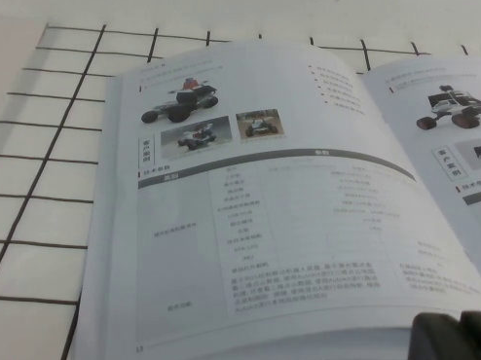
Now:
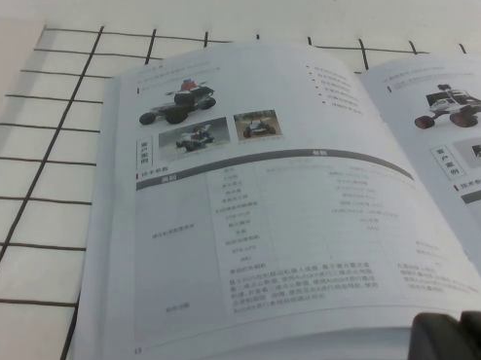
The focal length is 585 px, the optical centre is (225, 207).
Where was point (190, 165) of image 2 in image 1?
[192, 164]
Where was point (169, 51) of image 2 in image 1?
[172, 50]
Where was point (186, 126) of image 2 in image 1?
[188, 125]
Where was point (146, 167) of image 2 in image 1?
[148, 166]
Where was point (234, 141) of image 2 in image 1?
[236, 140]
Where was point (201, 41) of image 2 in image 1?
[203, 40]
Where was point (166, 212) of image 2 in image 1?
[168, 211]
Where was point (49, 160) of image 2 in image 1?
[50, 158]
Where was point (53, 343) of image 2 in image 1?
[54, 341]
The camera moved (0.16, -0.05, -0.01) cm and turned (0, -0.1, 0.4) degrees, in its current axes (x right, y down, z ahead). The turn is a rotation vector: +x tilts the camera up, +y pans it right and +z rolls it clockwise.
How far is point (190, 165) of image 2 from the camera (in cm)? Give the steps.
In image 1: (192, 164)
Lens distortion: small
With the camera's turn undone = (192, 164) rotated by (0, 0.1, -0.4) degrees = (193, 164)
Parallax in x = 193 - 190 = 3 px, too small to triangulate
Estimated depth ~ 36.3 cm
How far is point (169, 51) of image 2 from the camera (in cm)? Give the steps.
In image 1: (172, 50)
Lens distortion: small
With the camera's turn undone = (172, 50) rotated by (0, 0.1, -0.4) degrees = (172, 50)
Parallax in x = 172 - 169 = 3 px, too small to triangulate
Estimated depth ~ 53.0 cm
